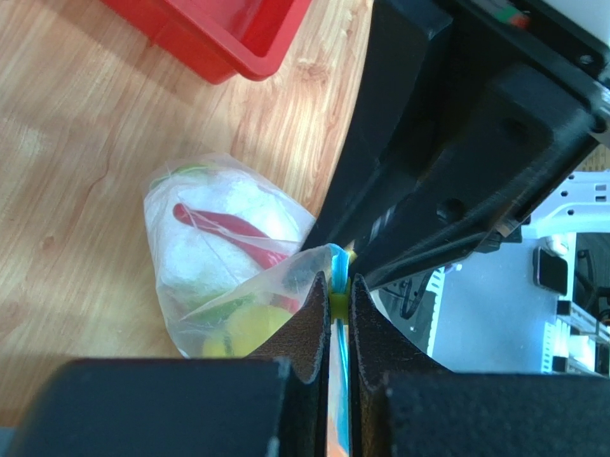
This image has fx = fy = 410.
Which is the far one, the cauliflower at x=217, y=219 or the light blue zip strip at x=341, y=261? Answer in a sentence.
I'd go with the cauliflower.

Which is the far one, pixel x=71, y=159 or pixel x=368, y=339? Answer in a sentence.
I'd go with pixel x=71, y=159.

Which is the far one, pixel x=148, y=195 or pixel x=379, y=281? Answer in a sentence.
I'd go with pixel x=148, y=195.

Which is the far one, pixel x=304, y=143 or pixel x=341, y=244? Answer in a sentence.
I'd go with pixel x=304, y=143.

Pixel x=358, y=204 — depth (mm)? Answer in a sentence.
It's 153 mm away.

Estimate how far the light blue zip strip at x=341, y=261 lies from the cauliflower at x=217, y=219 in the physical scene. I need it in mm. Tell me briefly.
149 mm

